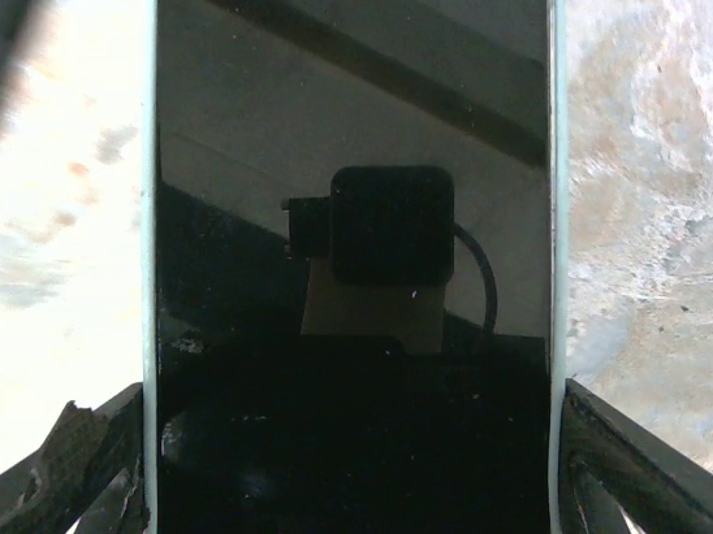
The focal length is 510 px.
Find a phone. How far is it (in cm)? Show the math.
Location: (355, 372)
Opposite edges: (150, 227), (554, 227)
Size in the image = 554 − 150 = 404 px
Physical size ≈ 6.9 cm
Distance = focal length × physical size ÷ size in the image = 510 × 6.9 ÷ 404 = 8.7 cm
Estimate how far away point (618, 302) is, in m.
0.136
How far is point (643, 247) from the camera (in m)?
0.137
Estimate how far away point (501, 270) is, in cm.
8.4
